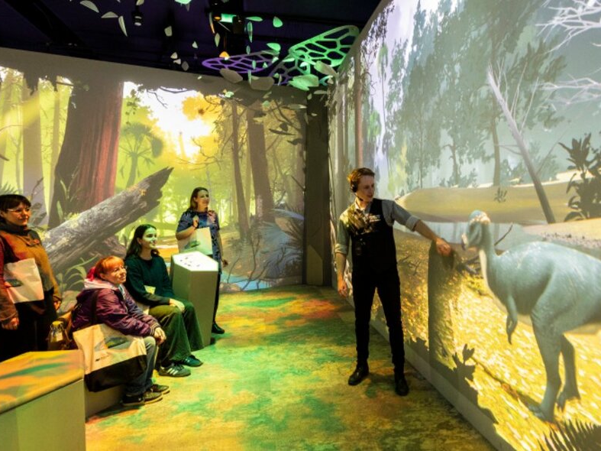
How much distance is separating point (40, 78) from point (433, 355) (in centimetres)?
529

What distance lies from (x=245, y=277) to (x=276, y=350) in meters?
2.52

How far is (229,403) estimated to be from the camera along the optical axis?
8.67ft

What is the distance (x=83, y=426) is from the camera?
193 cm

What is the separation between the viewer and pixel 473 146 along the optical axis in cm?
215

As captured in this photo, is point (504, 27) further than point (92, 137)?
No

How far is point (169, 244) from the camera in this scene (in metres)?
5.73

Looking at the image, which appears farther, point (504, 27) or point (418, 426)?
point (418, 426)

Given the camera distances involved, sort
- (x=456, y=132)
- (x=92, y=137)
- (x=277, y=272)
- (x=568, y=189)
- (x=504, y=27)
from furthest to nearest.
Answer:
(x=277, y=272)
(x=92, y=137)
(x=456, y=132)
(x=504, y=27)
(x=568, y=189)

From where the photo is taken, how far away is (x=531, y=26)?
1.65 meters

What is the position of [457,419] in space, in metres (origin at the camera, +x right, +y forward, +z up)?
(0.93, 2.40, -1.14)

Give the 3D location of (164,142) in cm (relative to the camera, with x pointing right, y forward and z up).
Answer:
(-188, 553, 114)

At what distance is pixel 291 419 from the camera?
2447mm

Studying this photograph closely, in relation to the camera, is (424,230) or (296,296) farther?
(296,296)

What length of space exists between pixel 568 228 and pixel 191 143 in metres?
4.99

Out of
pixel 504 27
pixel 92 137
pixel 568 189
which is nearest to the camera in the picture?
pixel 568 189

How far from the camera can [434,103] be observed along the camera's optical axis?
8.55 ft

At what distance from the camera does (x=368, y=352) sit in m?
3.13

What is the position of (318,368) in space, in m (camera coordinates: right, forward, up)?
(0.14, 3.16, -1.12)

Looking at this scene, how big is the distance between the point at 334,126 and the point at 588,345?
4537mm

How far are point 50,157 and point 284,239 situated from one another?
3.30 metres

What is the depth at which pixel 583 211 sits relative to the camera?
4.68 ft

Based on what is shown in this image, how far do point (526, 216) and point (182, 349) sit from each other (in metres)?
2.58
